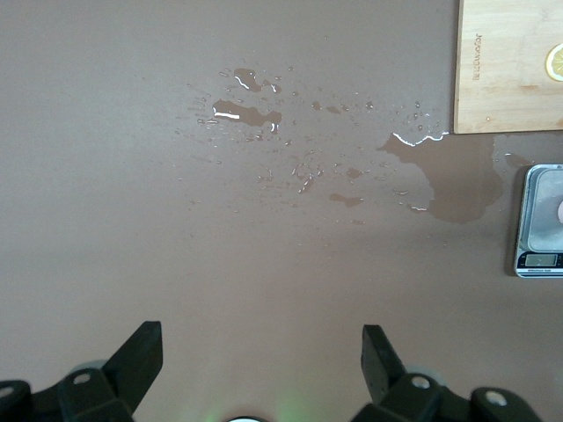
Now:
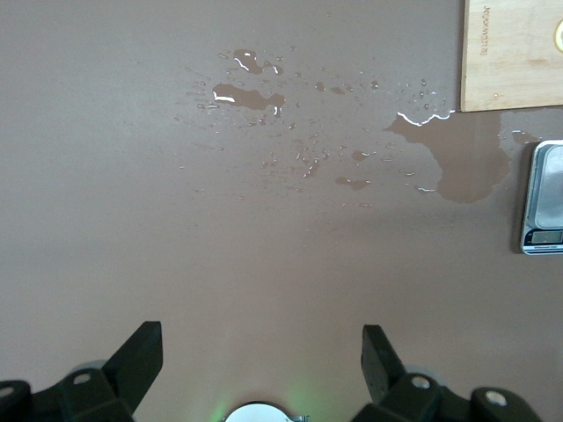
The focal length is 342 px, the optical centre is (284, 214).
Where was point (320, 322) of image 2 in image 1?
[311, 337]
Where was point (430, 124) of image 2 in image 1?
[423, 145]
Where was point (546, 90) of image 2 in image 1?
[538, 115]
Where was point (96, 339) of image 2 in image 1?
[88, 346]
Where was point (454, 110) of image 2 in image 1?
[447, 132]
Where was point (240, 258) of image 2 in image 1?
[234, 270]
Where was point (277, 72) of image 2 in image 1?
[275, 91]
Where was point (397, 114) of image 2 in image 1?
[391, 134]
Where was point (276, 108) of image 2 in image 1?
[273, 125]
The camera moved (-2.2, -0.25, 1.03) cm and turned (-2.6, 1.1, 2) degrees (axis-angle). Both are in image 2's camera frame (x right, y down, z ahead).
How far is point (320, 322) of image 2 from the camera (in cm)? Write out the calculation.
In image 1: (311, 337)
Lens distortion: small
Without the rotation = (311, 337) rotated by (2.6, -1.1, -2) degrees = (308, 319)
Shift in x = 308 - 320 = -12 px
Pixels from centre = 308 - 284 = 24 px
Depth = (focal length · move right - pixels from centre · move ahead) / shift = (342 · (-2.2) - 24 · 1.03) / (-12) = (-752.4 - 24.72) / (-12) = -777.12 / (-12) = 64.8 cm
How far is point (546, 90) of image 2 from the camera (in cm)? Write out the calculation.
In image 1: (538, 115)
Lens distortion: small
Without the rotation = (538, 115) rotated by (2.6, -1.1, -2) degrees = (528, 91)
Shift in x = 528 - 546 = -18 px
Pixels from centre = 528 - 284 = 244 px
Depth = (focal length · move right - pixels from centre · move ahead) / shift = (342 · (-2.2) - 244 · 1.03) / (-18) = (-752.4 - 251.32) / (-18) = -1003.72 / (-18) = 55.8 cm
